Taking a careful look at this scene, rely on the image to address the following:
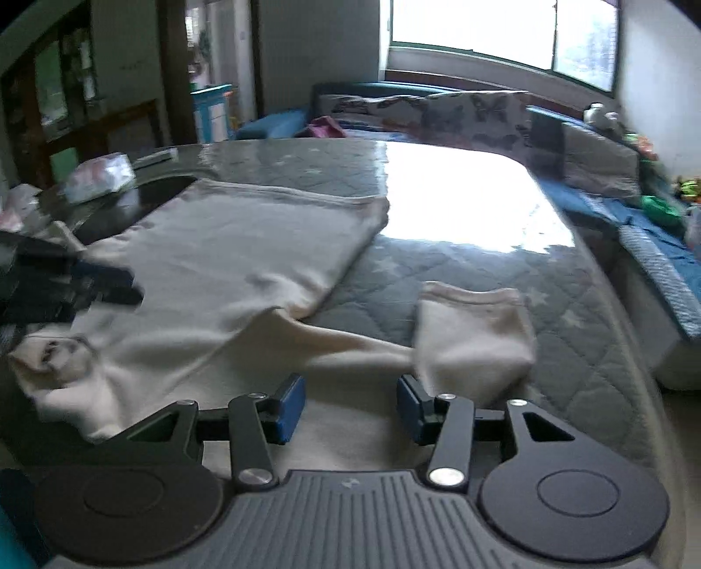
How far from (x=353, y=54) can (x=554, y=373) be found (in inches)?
83.18

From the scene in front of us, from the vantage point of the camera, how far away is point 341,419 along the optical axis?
0.532 ft

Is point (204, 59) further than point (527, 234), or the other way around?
point (204, 59)

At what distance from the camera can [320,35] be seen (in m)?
1.500

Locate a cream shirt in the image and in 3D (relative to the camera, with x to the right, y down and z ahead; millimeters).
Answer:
(245,245), at (-98, -54, 284)

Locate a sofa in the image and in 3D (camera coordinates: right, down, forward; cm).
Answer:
(438, 114), at (48.5, -106.5, 155.1)

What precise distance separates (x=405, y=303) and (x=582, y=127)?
6.995 feet

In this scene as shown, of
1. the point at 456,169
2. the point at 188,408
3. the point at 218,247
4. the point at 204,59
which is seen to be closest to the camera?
the point at 188,408

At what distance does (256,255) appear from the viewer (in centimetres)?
27.1

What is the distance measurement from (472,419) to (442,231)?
0.871 feet

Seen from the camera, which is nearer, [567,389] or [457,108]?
[567,389]

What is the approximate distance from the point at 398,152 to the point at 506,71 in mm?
2324

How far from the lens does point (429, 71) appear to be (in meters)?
2.003

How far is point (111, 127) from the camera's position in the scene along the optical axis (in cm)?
164.8

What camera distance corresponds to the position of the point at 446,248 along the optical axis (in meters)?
0.295

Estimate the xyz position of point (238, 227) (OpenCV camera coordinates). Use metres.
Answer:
(-0.116, -0.079, 0.311)

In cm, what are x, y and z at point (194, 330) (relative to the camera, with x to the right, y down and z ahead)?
(-10.9, 1.8, 20.5)

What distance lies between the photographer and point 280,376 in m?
0.178

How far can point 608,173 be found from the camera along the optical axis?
1390 mm
